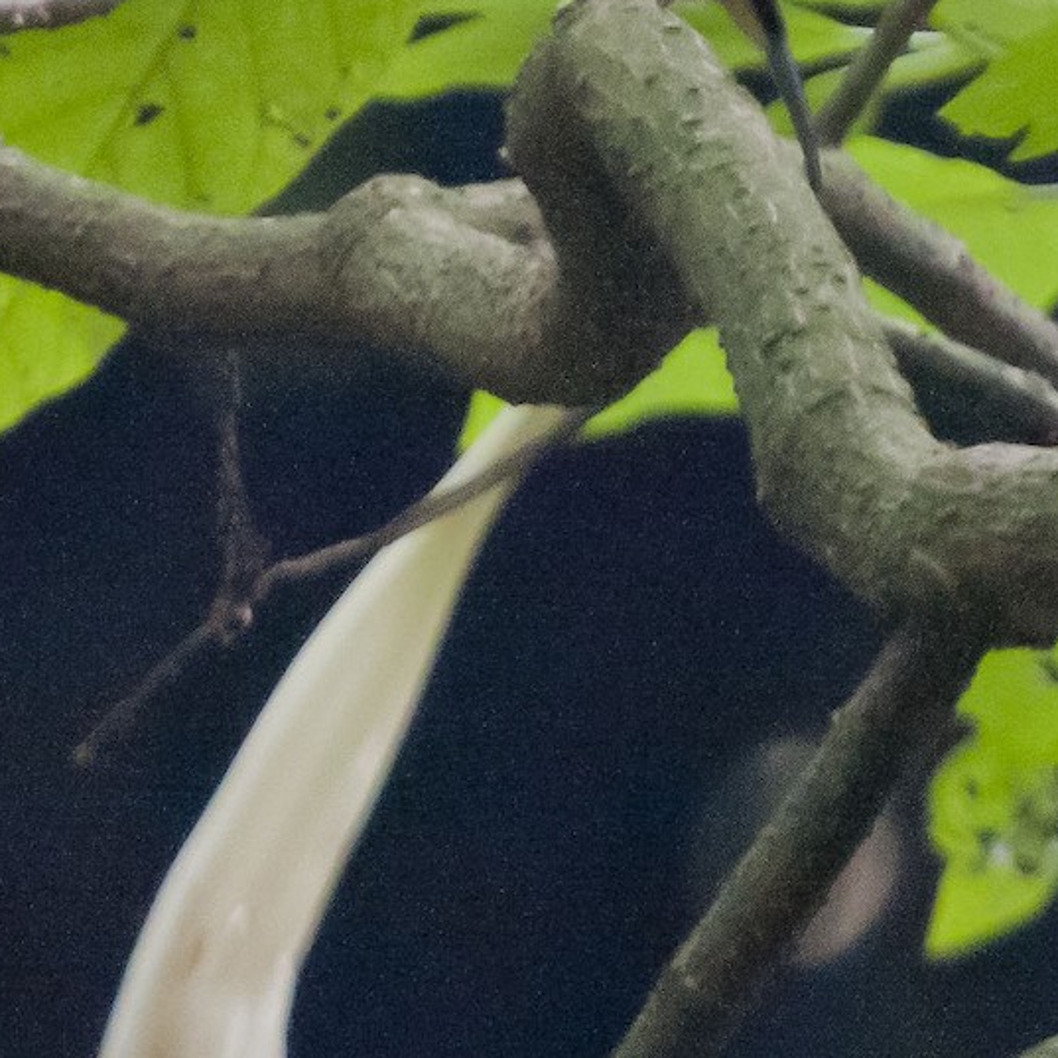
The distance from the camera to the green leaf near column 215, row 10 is 813 mm.
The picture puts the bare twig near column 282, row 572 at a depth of 756 mm.
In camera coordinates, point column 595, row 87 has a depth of 602 mm.
